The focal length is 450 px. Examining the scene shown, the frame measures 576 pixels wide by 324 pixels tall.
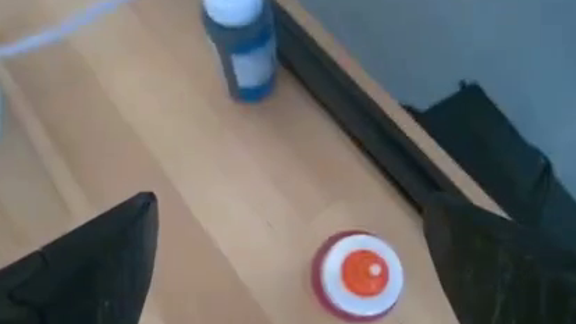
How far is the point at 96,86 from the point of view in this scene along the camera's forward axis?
29.2cm

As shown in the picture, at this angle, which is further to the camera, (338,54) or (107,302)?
(338,54)

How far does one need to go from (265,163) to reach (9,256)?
0.541ft

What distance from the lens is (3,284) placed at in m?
0.060

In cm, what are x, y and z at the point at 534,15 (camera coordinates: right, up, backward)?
(56.9, 34.0, -107.6)

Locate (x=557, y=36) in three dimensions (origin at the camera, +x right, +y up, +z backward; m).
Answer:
(0.605, 0.284, -1.056)

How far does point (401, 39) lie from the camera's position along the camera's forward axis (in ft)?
3.512

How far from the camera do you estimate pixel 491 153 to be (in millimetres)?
298

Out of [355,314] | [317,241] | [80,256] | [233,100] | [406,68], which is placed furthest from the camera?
[406,68]

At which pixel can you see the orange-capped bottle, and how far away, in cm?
(359, 274), 23.9 cm

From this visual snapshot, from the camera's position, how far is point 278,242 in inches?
10.34

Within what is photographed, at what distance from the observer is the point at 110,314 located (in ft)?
0.256

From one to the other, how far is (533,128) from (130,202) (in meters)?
1.065

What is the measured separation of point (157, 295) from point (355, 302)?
0.110 meters

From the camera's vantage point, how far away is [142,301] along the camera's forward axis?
9.5cm

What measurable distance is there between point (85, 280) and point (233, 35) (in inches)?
6.61

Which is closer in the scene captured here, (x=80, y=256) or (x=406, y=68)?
(x=80, y=256)

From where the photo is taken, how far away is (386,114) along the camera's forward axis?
0.272 metres
